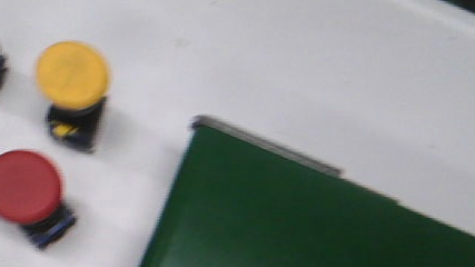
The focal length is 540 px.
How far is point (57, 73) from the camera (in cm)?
27.6
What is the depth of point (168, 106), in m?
0.357
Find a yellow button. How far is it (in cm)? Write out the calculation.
Position in the image: (72, 70)
Edge pixels: (37, 75), (108, 75)
Apparent size = 108 - 37 = 71 px
True size ≈ 3.6 cm
Distance from the camera = focal length * true size / apparent size = 540 * 3.6 / 71 = 27.4 cm
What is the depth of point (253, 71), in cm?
37.0
